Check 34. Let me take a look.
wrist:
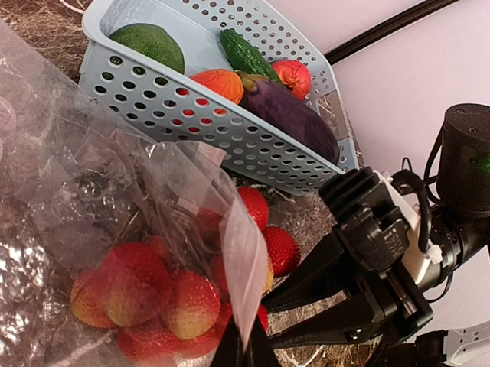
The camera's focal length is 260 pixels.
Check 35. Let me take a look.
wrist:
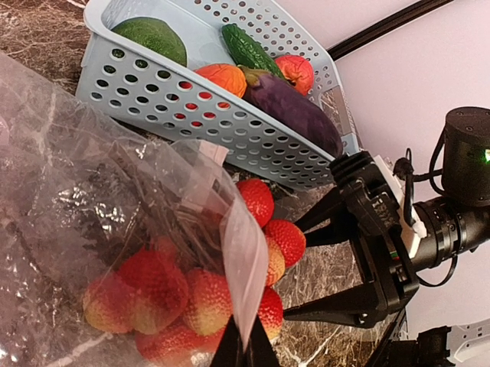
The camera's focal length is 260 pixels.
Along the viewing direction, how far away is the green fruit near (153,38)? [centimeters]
14.5 centimetres
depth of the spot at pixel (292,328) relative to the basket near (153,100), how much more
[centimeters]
9.2 centimetres
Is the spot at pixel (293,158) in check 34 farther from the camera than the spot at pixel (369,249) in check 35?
yes
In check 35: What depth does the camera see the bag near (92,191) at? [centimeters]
16.2 centimetres
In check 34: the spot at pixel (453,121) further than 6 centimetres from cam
yes
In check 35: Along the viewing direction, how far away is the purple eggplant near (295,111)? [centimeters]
25.2 centimetres
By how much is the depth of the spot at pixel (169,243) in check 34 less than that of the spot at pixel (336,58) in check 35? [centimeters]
53.9 centimetres
